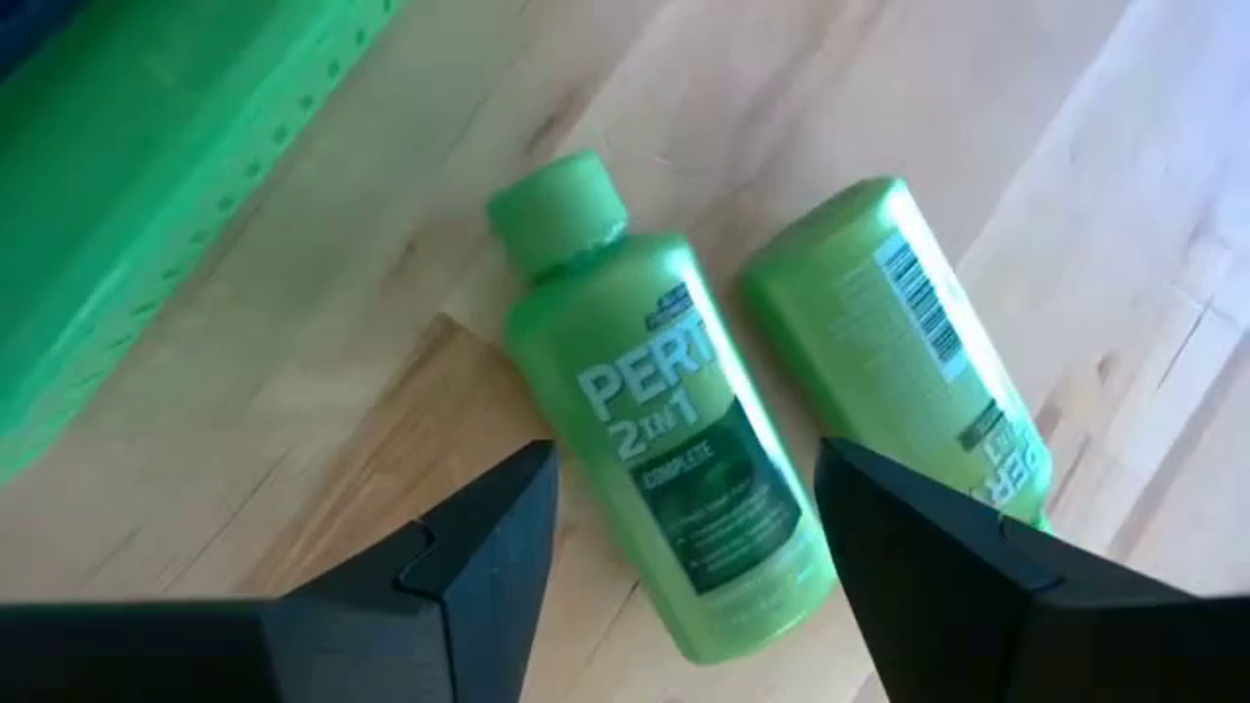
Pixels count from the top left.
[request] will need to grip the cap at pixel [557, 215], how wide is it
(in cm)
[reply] 1.5 cm
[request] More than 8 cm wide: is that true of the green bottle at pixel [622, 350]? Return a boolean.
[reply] false
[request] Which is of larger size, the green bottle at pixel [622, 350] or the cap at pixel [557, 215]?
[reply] the green bottle
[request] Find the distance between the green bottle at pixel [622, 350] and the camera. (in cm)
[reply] 10.8 cm
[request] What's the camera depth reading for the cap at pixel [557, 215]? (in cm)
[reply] 10.8 cm
